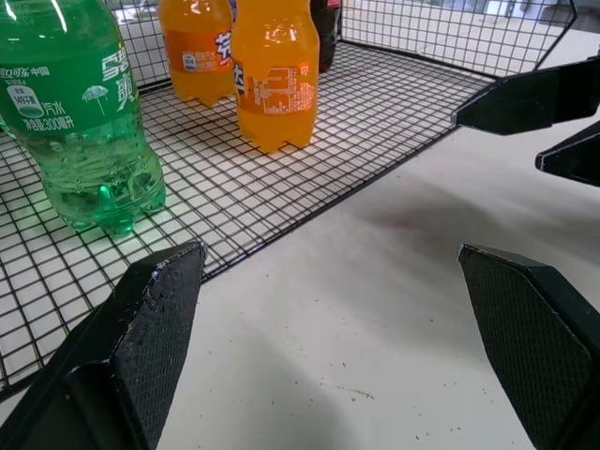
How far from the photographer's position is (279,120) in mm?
256

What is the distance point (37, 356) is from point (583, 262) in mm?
263

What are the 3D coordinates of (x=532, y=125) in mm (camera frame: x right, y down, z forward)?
(117, -50, 185)

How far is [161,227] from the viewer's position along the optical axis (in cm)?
22.3

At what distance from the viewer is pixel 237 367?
0.152m

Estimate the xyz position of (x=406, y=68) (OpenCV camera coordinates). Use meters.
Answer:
(0.120, -0.176, 0.419)

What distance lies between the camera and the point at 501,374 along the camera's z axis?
8.3 centimetres

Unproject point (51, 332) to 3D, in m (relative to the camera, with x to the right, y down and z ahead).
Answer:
(-0.113, 0.049, 0.167)

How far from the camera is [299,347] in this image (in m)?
0.159

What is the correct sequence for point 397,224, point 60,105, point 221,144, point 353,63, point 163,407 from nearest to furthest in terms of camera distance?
point 163,407
point 60,105
point 397,224
point 221,144
point 353,63

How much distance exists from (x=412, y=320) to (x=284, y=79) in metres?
0.166

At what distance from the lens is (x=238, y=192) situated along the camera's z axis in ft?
0.806

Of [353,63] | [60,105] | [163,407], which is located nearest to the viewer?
[163,407]

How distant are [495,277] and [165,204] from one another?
0.667ft

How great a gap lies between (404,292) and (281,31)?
0.170 m

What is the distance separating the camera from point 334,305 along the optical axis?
0.175 meters

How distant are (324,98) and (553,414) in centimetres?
32.7

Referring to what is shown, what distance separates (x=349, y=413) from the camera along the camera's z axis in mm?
137

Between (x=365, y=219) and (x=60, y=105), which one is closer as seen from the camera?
(x=60, y=105)

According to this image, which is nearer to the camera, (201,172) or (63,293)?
(63,293)

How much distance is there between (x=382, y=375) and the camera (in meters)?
0.148

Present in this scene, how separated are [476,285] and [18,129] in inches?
7.49

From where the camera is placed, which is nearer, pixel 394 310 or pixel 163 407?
pixel 163 407
